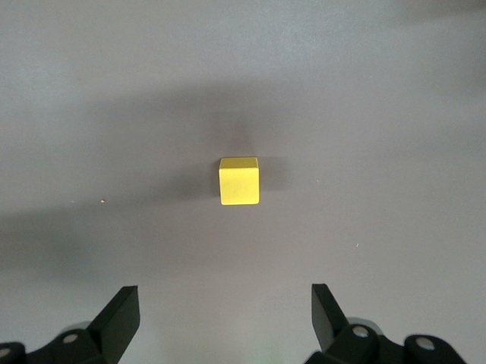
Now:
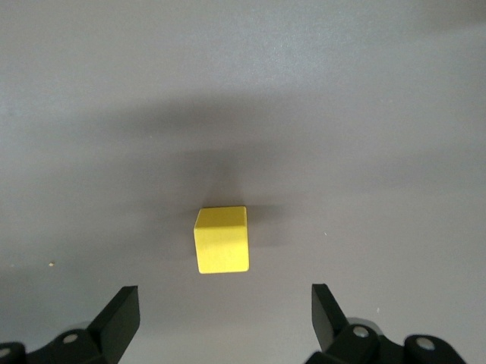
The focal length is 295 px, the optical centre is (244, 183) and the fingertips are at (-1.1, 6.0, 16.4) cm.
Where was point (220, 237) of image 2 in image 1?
[238, 176]
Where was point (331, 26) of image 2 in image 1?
[327, 17]
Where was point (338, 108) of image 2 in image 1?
[331, 81]
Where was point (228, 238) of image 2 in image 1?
[244, 177]
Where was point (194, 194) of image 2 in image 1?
[216, 146]
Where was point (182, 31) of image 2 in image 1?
[213, 17]
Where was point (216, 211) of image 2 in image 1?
[234, 160]
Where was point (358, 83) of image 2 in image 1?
[346, 62]
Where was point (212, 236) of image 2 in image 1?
[232, 175]
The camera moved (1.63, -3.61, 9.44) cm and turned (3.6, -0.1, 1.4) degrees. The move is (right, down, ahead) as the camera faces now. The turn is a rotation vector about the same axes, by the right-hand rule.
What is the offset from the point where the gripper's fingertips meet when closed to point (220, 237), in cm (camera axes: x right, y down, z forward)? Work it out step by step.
In image 1: (238, 176)
Lens distortion: small
Corrected for the turn = (238, 176) rotated by (-3.6, 0.1, -1.4) degrees = (239, 195)
Parallax in y = 195 − 237 = -42 px
Pixels from centre = 195 − 183 = 12 px
Depth = (focal length × move down − pixels from centre × move ahead) / parallax = (295 × (-3.61) − 12 × 9.44) / (-42) = (-1064.95 − 113.28) / (-42) = -1178.23 / (-42) = 28.1 cm
Right of the camera = (x − centre x) × depth / focal length = (220 − 244) × 28.1 / 295 = -2.3 cm
Down from the camera = (y − centre y) × depth / focal length = (237 − 183) × 28.1 / 295 = 5.1 cm
From the fingertips = (right, down, depth) − fingertips = (-2.3, 5.1, 28.1) − (-1.1, 6.0, 16.4) = (-1.2, -0.9, 11.7) cm
Between the fingers? no
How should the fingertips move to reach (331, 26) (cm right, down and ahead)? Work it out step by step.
In image 1: (327, 17)
Lens distortion: small, but the parallax is too slight for a reliable depth
Depth ≈ 26.3 cm
Right of the camera = (x − centre x) × depth / focal length = (331 − 244) × 26.3 / 295 = 7.8 cm
Down from the camera = (y − centre y) × depth / focal length = (26 − 183) × 26.3 / 295 = -14.0 cm
From the fingertips = (right, down, depth) − fingertips = (7.8, -14.0, 26.3) − (-1.1, 6.0, 16.4) = (8.9, -20.0, 9.9) cm
Between the fingers? no
